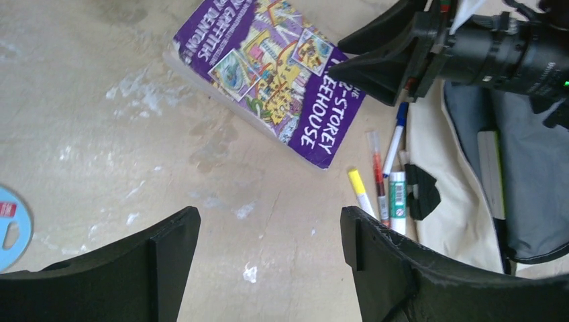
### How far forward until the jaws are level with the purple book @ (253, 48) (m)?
Approximately 0.200 m.

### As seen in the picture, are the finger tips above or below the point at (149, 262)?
Above.

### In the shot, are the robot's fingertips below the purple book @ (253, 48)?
Yes.

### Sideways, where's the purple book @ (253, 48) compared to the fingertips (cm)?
2.7 cm to the left.

